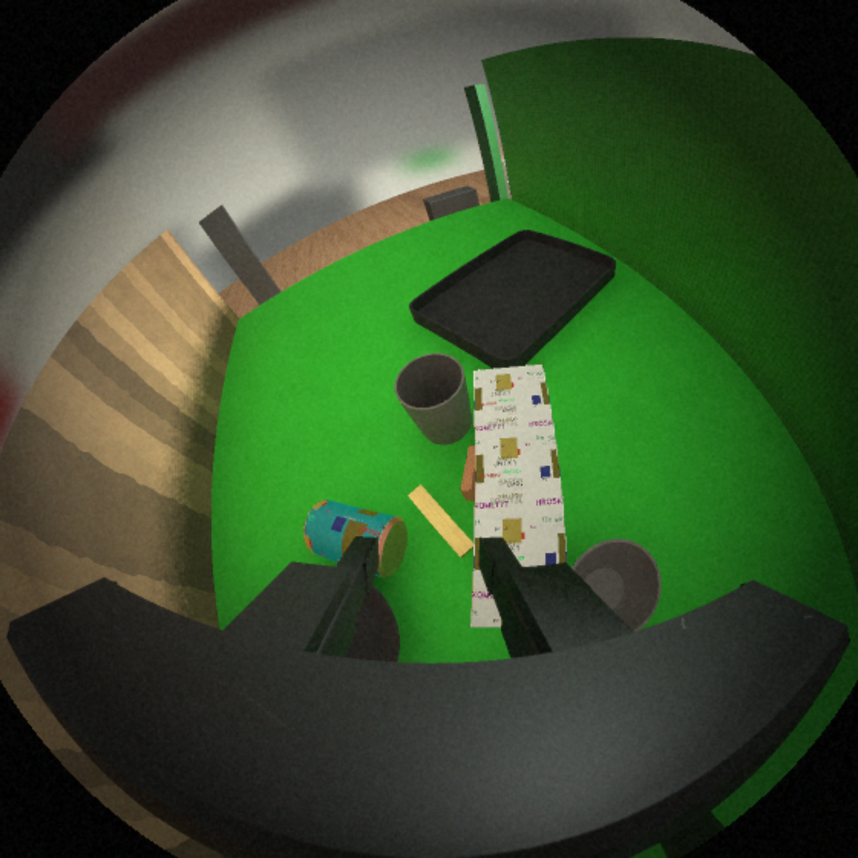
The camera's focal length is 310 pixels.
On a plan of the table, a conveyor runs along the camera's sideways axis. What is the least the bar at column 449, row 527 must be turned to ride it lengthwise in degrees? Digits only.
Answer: 51
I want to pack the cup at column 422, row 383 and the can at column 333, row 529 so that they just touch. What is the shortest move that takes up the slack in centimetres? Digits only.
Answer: 11
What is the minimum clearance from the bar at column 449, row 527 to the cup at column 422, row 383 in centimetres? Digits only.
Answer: 6
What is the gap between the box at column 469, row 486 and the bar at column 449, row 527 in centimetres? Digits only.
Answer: 3
